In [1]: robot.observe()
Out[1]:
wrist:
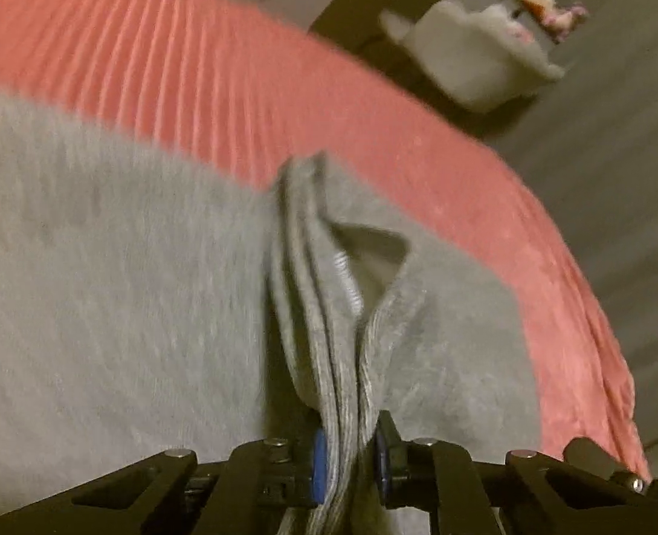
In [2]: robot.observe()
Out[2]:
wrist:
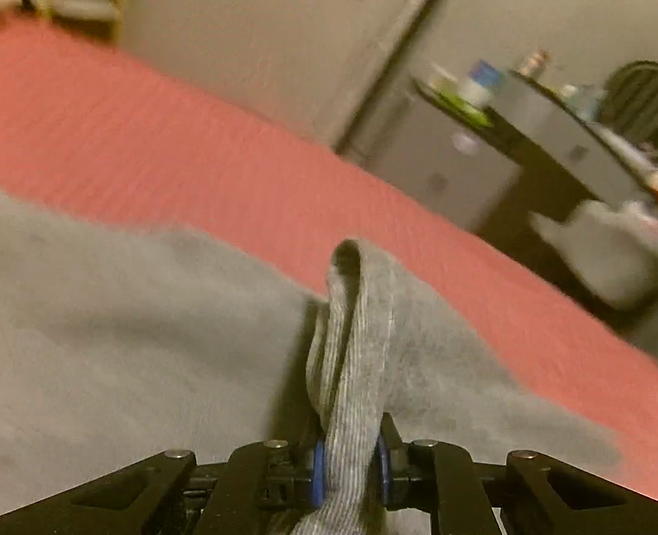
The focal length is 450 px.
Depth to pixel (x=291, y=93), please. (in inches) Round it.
71 in

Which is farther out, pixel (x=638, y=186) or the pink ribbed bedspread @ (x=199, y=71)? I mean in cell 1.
pixel (x=638, y=186)

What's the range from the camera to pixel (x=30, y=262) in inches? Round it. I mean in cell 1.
6 in

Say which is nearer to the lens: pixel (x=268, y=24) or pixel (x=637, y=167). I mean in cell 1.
pixel (x=268, y=24)

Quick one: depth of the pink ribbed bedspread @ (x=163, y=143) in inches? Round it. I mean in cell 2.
14 in

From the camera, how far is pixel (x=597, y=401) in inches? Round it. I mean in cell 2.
16 in

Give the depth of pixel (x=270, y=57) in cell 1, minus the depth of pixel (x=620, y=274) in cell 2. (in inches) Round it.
-34 in

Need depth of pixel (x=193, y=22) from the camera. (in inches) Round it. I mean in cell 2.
65 in

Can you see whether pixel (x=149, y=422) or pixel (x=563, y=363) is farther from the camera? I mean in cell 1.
pixel (x=563, y=363)

